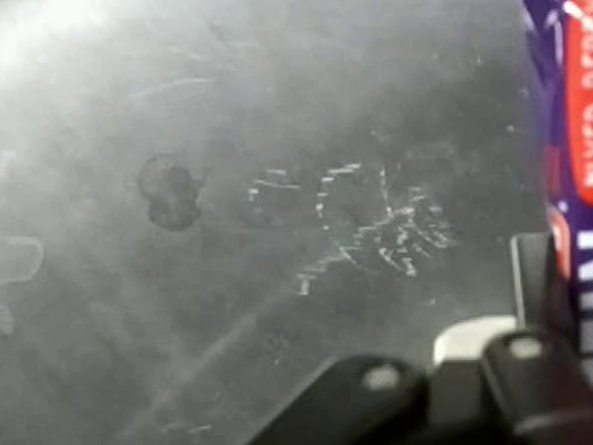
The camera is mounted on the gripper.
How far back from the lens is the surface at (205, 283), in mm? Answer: 318 millimeters.
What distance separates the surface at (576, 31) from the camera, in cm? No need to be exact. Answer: 13 centimeters.
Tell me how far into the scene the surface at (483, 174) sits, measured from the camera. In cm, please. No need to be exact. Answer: 28 centimeters.
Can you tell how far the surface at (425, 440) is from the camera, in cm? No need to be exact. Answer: 12 centimeters.
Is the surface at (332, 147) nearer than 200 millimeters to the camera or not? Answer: No.
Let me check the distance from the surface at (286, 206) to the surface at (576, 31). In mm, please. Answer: 181 millimeters.
